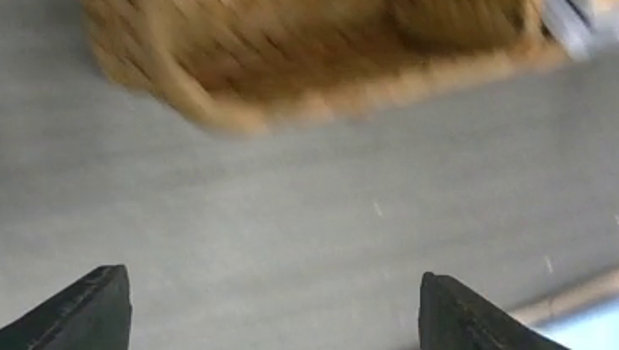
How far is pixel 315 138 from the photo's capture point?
23.7 cm

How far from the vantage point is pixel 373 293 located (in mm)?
265

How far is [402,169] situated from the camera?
25.9 cm

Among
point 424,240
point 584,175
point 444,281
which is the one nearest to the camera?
point 444,281

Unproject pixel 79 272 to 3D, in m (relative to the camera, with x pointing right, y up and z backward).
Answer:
(-0.066, -0.028, -0.206)

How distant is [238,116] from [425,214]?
0.131 metres

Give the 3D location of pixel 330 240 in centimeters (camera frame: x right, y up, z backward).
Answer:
(0.7, -2.2, -24.9)

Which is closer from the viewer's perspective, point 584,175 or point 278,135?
point 278,135

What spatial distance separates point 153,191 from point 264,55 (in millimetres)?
52

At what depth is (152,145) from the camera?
0.687 feet

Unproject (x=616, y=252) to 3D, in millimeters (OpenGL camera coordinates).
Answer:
(139, -35, -336)

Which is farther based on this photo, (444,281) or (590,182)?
(590,182)

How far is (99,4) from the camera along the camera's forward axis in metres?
0.178

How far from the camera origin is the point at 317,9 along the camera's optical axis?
0.742 ft

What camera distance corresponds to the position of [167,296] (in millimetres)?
222

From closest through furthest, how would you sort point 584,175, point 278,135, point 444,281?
point 444,281
point 278,135
point 584,175

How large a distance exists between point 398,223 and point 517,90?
0.070 meters

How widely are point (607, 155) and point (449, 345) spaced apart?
0.733 ft

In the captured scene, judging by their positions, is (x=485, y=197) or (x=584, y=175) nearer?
(x=485, y=197)

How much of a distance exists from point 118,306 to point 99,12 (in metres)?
0.078

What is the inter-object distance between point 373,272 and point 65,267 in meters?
0.109

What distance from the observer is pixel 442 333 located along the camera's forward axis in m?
0.125

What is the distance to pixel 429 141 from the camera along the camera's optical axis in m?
0.263
